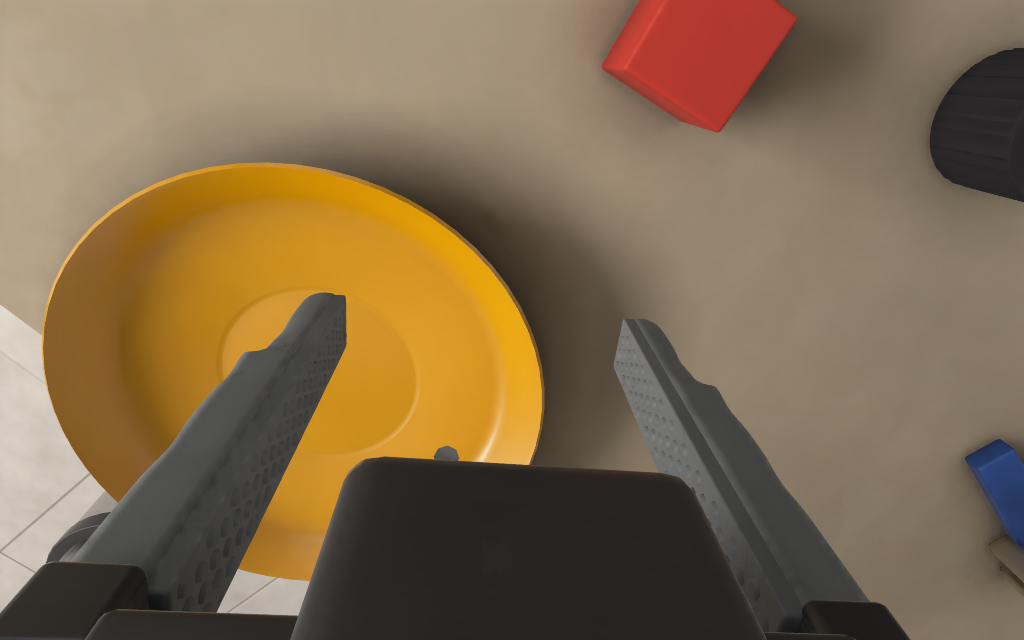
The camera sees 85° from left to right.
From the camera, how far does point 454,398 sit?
1.110 feet

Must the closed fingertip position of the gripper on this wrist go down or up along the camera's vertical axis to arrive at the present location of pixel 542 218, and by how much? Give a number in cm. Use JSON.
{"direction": "up", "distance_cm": 5.9}

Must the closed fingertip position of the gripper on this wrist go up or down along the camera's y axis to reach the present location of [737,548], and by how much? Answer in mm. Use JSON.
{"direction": "down", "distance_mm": 34}

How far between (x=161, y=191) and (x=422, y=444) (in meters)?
0.197

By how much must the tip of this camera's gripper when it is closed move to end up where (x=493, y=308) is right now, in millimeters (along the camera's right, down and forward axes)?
(-2, -10, 132)

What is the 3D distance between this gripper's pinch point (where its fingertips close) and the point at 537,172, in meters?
0.153

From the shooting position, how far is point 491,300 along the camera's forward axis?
0.296 meters

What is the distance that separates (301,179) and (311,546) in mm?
238

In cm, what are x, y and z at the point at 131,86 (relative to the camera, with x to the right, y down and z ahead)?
(-18.3, -11.2, 27.0)

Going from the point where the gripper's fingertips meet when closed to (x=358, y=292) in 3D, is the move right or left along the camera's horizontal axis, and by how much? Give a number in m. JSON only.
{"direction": "left", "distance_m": 0.077}

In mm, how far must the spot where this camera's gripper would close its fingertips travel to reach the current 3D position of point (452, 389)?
174

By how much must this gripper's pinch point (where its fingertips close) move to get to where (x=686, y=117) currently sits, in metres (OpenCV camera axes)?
(0.088, -0.096, 0.087)

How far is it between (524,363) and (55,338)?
237 mm

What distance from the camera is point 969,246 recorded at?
1.067ft

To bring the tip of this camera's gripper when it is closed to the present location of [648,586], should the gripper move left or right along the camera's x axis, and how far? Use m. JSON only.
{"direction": "right", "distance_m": 0.018}

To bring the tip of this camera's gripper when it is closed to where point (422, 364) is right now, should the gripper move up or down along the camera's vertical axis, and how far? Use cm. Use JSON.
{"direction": "down", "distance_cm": 2.3}

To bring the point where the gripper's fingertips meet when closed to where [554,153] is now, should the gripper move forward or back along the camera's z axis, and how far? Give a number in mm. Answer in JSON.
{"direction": "forward", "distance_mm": 124}

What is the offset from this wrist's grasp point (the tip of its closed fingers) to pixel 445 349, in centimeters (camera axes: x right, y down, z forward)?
(-3.0, 1.3, 15.6)

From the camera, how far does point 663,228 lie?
1.024 ft

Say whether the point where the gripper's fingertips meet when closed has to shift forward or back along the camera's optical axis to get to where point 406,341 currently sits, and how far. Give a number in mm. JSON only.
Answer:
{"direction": "forward", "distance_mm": 157}
